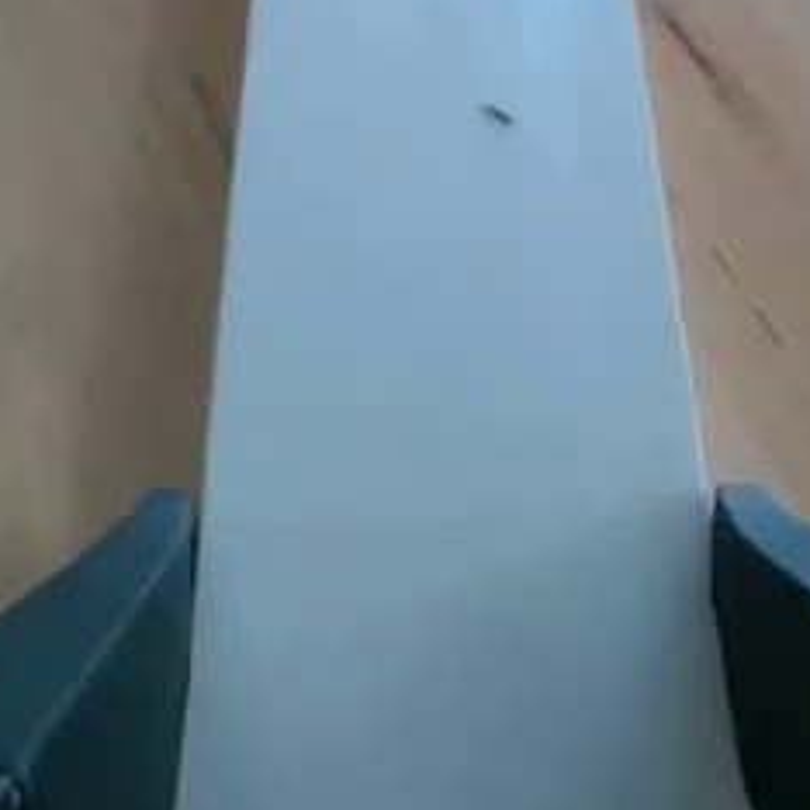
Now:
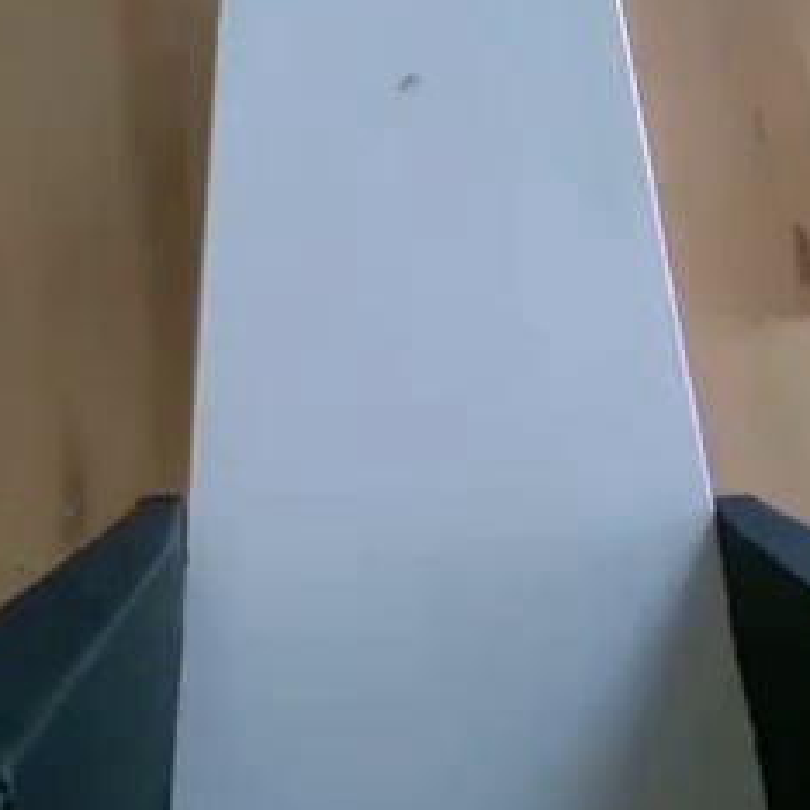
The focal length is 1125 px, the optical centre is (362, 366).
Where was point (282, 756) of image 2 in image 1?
moved
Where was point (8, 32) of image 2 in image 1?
out of view
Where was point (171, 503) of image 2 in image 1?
on the gripper
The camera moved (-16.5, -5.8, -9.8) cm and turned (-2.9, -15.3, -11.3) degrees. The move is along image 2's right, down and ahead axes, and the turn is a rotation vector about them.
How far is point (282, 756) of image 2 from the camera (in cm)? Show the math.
Same point in image 1: it moved, so can't triangulate
Estimated depth ≈ 9.3 cm
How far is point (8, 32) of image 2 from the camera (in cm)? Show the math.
Same point in image 1: out of view, so can't triangulate
Estimated depth ≈ 25.8 cm
